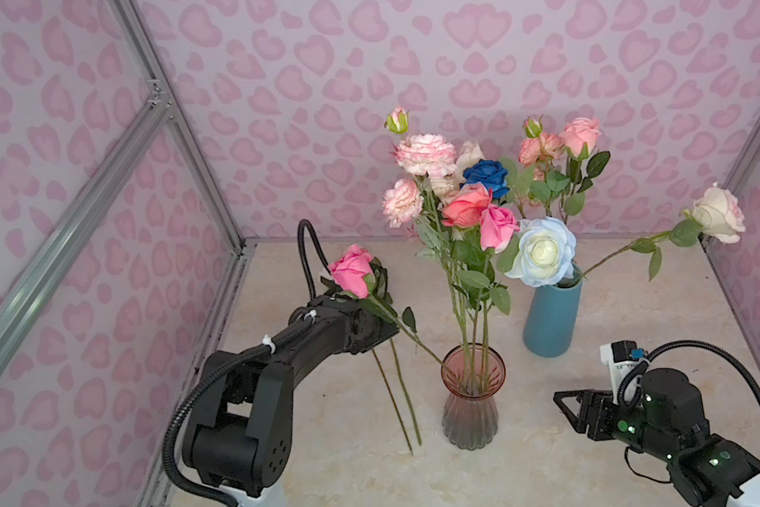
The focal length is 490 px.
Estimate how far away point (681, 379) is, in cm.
62.6
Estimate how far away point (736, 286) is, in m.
1.17
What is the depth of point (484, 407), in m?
0.90
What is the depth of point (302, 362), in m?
0.58
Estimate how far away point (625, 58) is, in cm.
93.2
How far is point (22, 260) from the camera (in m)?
0.67
